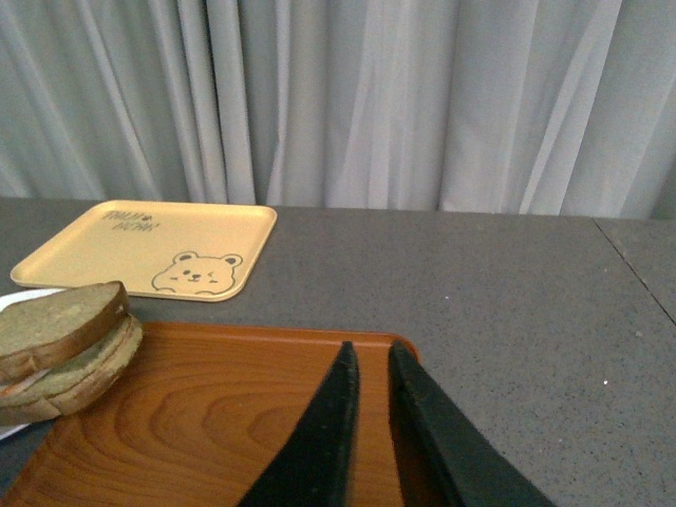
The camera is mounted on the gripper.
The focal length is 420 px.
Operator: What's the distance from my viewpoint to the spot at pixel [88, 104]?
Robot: 65.1 cm
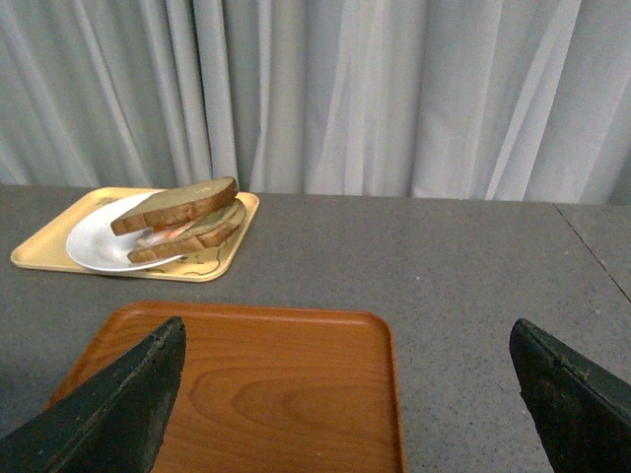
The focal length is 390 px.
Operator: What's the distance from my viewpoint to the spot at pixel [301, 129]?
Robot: 63.3 cm
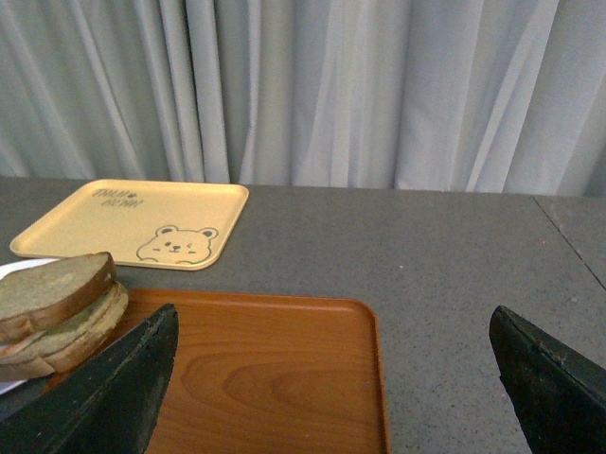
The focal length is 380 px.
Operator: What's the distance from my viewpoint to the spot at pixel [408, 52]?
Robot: 54.6 cm
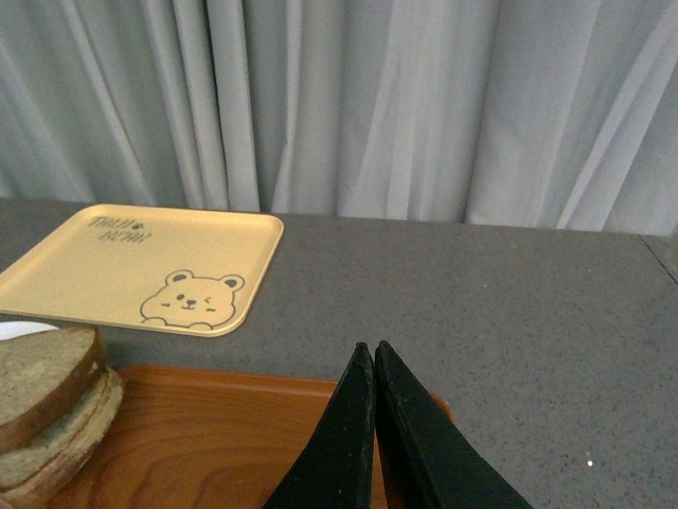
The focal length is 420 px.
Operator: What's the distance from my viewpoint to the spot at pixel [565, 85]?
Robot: 44.2 cm
